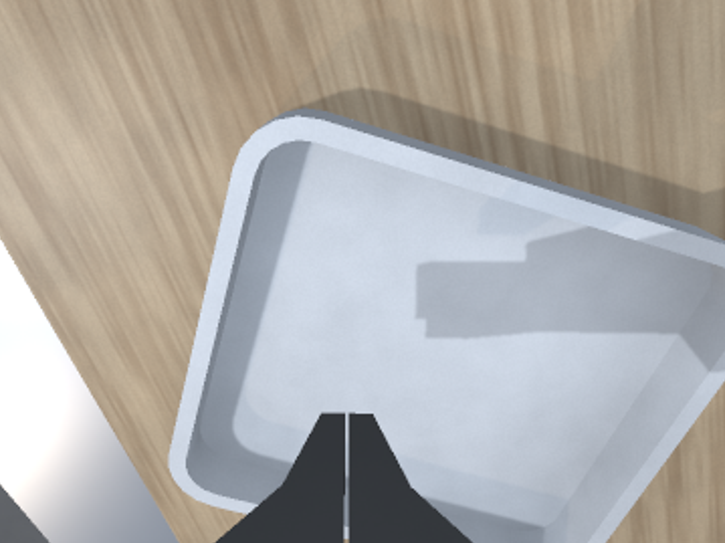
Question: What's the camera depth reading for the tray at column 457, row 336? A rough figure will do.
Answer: 16 centimeters

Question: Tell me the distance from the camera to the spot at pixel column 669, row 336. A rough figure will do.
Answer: 16 centimeters

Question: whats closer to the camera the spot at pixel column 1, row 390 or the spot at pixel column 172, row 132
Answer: The spot at pixel column 172, row 132

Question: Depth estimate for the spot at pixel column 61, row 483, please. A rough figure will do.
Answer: 19 centimeters

